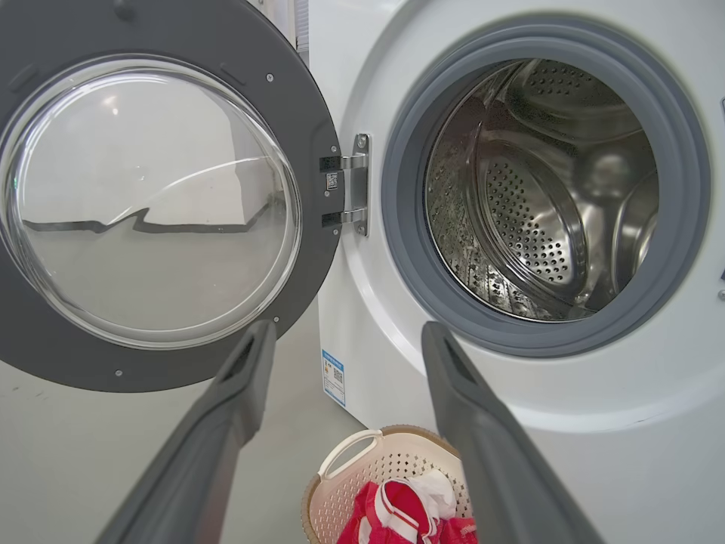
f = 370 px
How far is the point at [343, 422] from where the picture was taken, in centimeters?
71.7 cm

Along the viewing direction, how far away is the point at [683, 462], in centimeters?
32.3 cm

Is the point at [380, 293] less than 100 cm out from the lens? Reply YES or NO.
YES

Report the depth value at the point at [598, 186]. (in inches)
25.5 in

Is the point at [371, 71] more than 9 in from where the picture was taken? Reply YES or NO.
YES

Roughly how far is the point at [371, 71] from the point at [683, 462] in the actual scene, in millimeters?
497 mm

